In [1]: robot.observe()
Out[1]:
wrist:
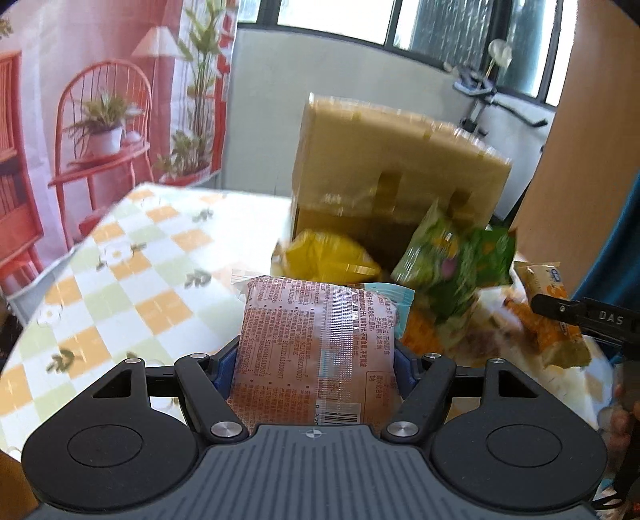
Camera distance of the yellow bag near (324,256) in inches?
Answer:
Approx. 12.6 inches
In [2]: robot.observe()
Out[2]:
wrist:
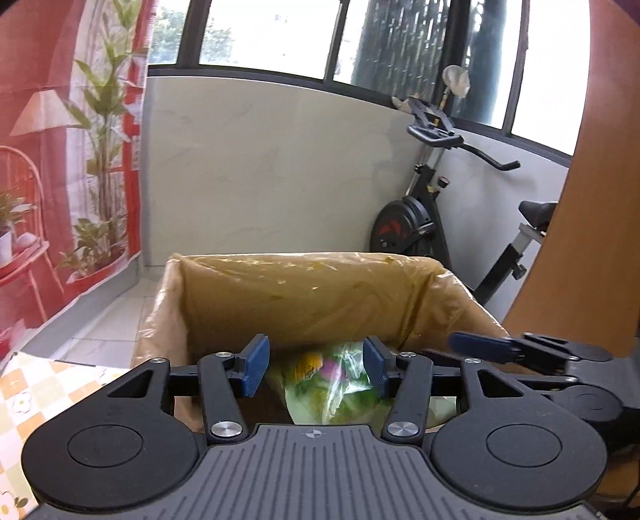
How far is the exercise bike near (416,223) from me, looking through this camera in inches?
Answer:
Approx. 49.6 inches
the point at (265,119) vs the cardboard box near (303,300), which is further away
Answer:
The point at (265,119)
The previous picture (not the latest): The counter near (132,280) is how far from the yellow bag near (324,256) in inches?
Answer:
Approx. 9.6 inches
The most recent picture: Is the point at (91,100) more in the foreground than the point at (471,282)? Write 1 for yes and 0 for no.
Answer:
1
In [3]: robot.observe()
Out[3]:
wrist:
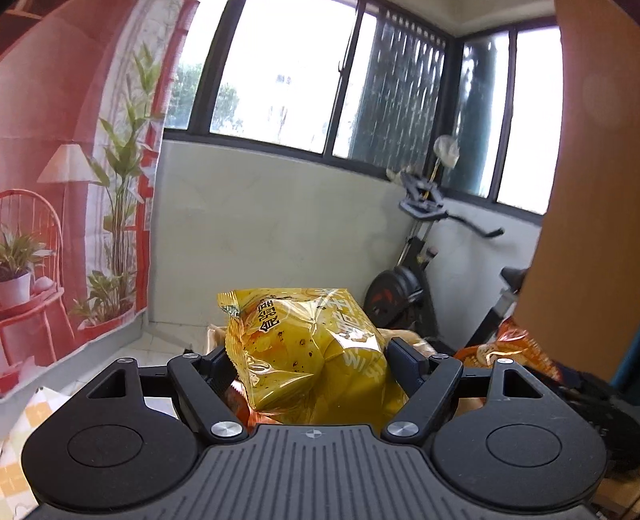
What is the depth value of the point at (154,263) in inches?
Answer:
Approx. 54.4 inches
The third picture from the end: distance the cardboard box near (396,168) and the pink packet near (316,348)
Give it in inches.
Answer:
Approx. 11.2 inches
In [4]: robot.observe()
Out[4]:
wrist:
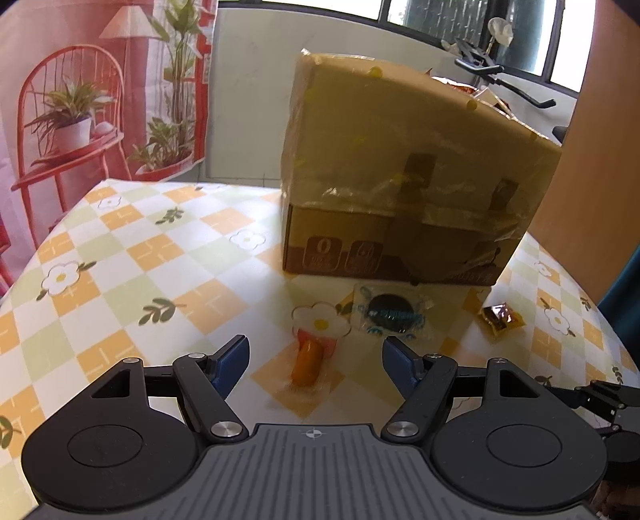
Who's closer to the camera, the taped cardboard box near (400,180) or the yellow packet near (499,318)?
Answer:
The taped cardboard box
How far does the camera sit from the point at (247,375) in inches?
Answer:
Approx. 8.5 inches
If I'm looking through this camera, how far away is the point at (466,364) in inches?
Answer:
Approx. 10.0 inches
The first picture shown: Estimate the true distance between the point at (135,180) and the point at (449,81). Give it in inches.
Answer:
Approx. 69.2 inches
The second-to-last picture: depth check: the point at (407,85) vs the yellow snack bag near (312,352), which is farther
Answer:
The point at (407,85)
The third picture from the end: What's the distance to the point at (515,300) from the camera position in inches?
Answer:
Approx. 20.2 inches
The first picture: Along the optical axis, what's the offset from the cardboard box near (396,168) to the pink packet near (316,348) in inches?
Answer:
Approx. -8.5 inches
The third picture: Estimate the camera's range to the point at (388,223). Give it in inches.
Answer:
Approx. 66.7 inches
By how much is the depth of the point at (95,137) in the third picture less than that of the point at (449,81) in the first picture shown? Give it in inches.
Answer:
27.8 inches
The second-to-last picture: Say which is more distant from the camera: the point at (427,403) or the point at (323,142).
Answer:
The point at (323,142)
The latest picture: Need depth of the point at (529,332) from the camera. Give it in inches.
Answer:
Approx. 11.9 inches
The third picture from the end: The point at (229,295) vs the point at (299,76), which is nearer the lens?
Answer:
The point at (229,295)
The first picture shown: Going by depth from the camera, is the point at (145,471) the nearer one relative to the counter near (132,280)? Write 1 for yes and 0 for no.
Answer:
1
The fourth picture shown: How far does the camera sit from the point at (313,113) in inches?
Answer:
Approx. 8.1 inches
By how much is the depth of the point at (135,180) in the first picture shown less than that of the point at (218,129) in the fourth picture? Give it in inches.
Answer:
18.3 inches
